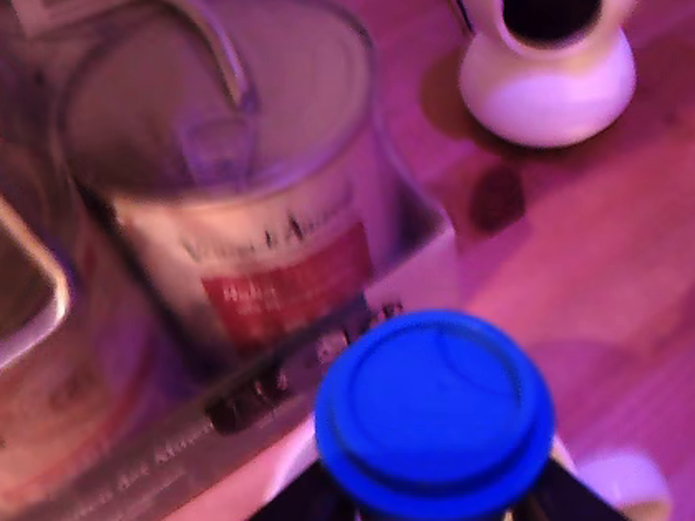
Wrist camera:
Euclidean distance the white handle at x=624, y=491 to the point at x=374, y=415 = 114 millimetres
the point at x=501, y=420 distance to camera = 102 millimetres
the white handle at x=624, y=491 z distance from camera = 188 millimetres
the dark blue coffee capsule at x=437, y=413 z-depth = 104 millimetres
